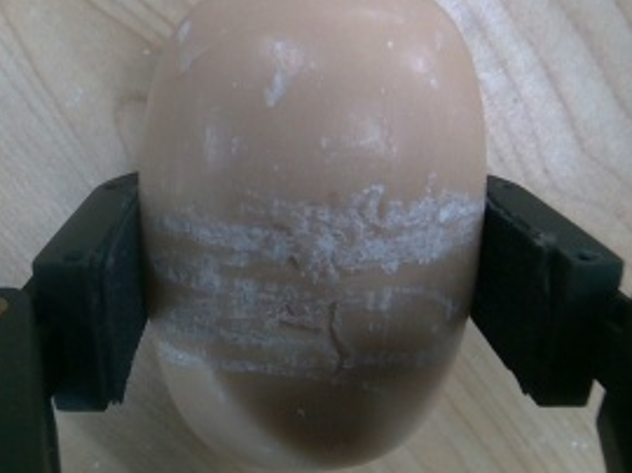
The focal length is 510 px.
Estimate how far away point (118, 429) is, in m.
0.12
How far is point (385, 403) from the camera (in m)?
0.08
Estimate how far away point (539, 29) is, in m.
0.09
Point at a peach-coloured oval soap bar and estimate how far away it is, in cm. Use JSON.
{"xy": [312, 162], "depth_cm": 7.0}
